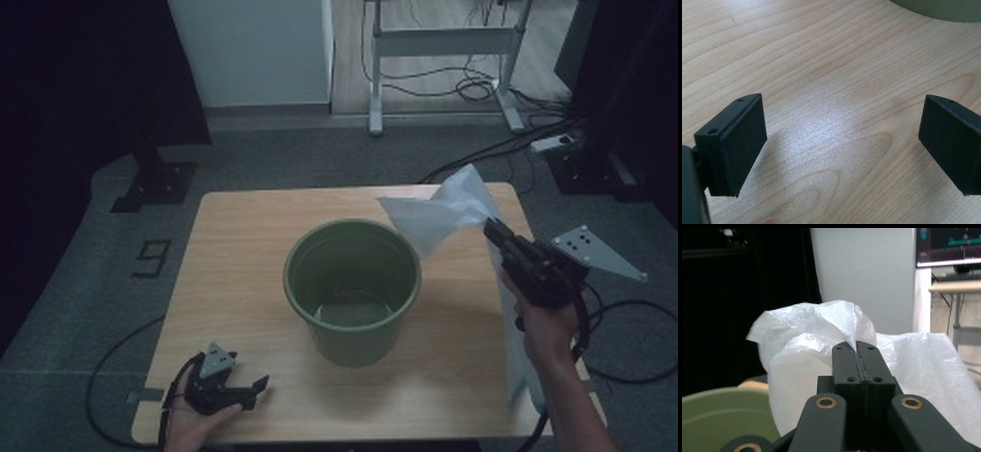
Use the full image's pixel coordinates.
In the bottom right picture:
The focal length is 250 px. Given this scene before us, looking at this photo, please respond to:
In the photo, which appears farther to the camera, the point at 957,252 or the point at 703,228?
the point at 957,252

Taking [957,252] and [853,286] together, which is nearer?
[957,252]

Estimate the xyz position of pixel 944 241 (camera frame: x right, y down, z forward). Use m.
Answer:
(0.719, -0.627, 1.606)

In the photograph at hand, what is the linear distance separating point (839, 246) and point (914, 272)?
56.0 centimetres

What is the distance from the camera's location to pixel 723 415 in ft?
1.102

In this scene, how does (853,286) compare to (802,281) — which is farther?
(853,286)

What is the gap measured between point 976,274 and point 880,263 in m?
0.600

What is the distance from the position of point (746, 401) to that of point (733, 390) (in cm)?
2.3

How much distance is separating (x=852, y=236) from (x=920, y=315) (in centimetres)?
79.1

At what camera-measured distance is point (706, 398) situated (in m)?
0.328

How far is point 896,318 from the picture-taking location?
6.004 feet

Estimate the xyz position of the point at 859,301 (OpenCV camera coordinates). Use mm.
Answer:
(209, -291, 1907)

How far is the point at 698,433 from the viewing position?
1.081 feet

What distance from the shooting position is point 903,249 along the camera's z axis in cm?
165.4

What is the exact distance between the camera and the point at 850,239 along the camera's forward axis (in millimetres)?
1776

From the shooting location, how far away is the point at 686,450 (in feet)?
1.054

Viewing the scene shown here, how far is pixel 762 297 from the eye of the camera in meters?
1.608
